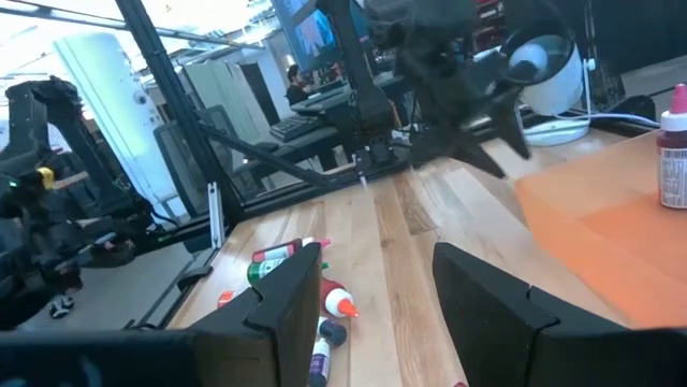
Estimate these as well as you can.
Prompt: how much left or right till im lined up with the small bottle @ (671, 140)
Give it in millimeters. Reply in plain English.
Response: In the left-right direction, the small bottle @ (671, 140) is displaced from the claw by 301 millimeters to the right.

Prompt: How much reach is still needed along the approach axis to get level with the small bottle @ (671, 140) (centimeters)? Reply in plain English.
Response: The approach depth from the fingertips to the small bottle @ (671, 140) is about 23.4 centimeters.

